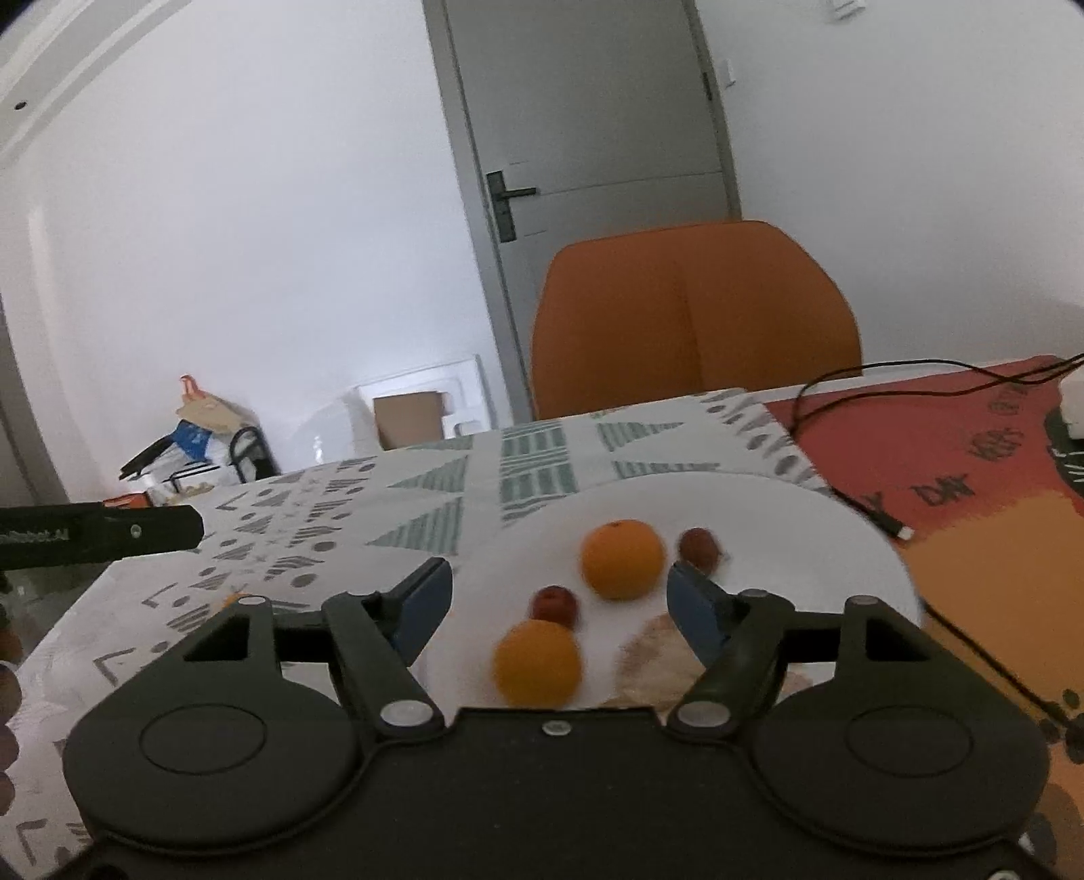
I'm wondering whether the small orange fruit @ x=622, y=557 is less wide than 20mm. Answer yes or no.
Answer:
No.
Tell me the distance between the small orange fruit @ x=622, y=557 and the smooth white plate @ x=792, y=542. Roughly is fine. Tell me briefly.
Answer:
About 85mm.
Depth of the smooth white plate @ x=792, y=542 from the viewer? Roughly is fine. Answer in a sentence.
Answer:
The smooth white plate @ x=792, y=542 sits about 228mm away.
